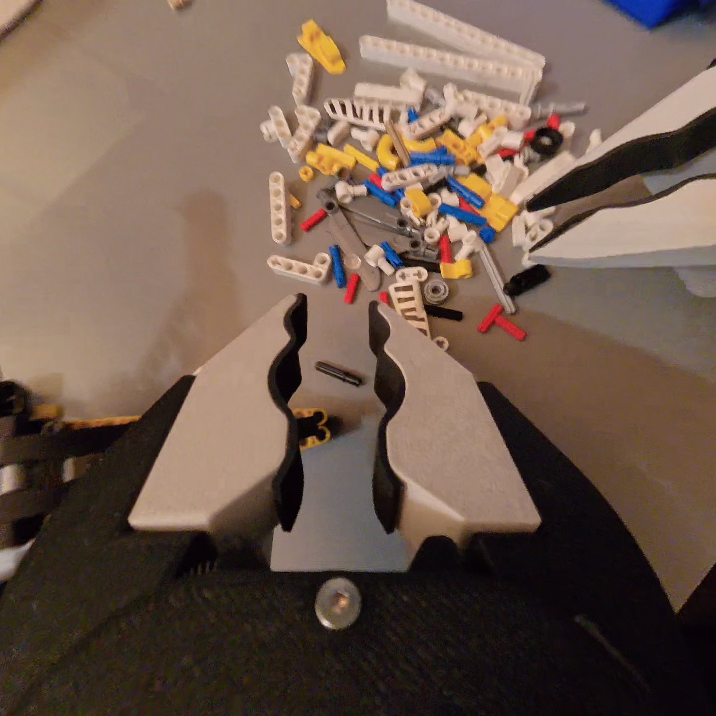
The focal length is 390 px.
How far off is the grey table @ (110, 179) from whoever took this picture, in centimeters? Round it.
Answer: 23 centimeters or so.
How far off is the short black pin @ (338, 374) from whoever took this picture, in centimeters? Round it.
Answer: 18 centimeters or so.
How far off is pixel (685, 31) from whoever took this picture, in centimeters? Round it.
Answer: 21 centimeters or so.
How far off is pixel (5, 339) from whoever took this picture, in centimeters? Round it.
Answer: 21 centimeters or so.
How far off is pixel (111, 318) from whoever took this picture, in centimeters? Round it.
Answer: 21 centimeters or so.
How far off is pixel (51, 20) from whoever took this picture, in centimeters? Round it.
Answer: 26 centimeters or so.
